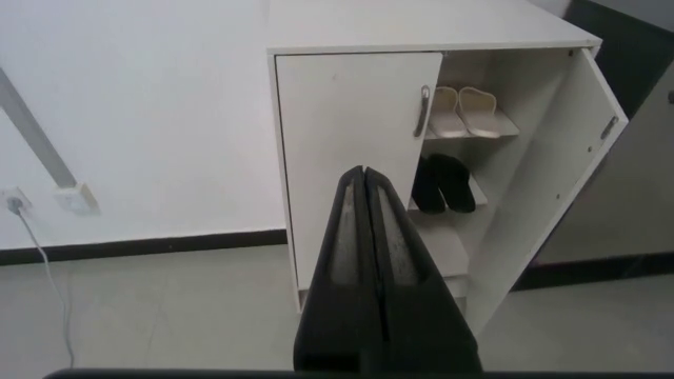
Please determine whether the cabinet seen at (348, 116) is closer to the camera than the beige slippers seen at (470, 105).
yes
